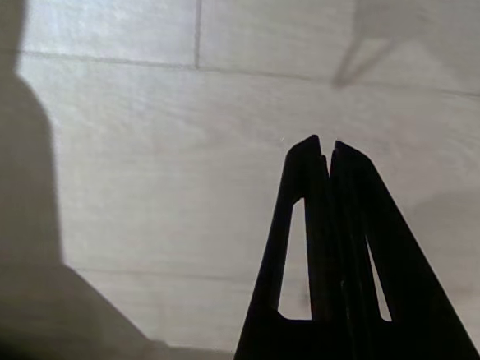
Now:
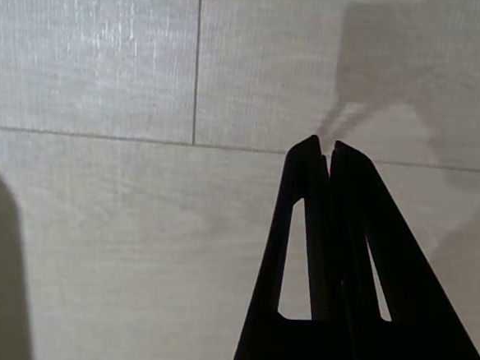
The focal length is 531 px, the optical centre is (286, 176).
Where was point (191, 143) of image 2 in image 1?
[194, 67]
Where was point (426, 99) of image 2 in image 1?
[388, 30]
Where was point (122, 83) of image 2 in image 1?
[137, 16]
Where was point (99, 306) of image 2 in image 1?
[118, 209]
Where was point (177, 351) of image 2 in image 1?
[183, 248]
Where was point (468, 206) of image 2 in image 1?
[423, 121]
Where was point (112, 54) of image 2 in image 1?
out of view
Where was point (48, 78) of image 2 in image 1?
[75, 11]
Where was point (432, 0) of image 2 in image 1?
out of view
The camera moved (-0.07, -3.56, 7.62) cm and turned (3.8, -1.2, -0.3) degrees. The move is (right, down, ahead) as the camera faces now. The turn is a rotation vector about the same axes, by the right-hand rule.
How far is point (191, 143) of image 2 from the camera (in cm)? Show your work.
Match in image 1: (194, 67)
Lens distortion: small
Corrected for the turn = (194, 67) rotated by (-3.8, 1.2, 0.3) degrees = (207, 103)
Disparity in y = 103 - 143 = -40 px
Pixels from centre = 103 - 176 = -73 px
Depth = (focal length * move down - pixels from centre * move ahead) / disparity = (531 * (-3.56) - (-73) * 7.62) / (-40) = (-1890.36 - (-556.26)) / (-40) = -1334.1 / (-40) = 33.4 cm
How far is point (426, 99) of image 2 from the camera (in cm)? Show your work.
Match in image 1: (388, 30)
Lens distortion: small
Corrected for the turn = (388, 30) rotated by (-3.8, 1.2, 0.3) degrees = (399, 67)
Disparity in y = 67 - 99 = -32 px
Pixels from centre = 67 - 176 = -109 px
Depth = (focal length * move down - pixels from centre * move ahead) / disparity = (531 * (-3.56) - (-109) * 7.62) / (-32) = (-1890.36 - (-830.58)) / (-32) = -1059.78 / (-32) = 33.1 cm
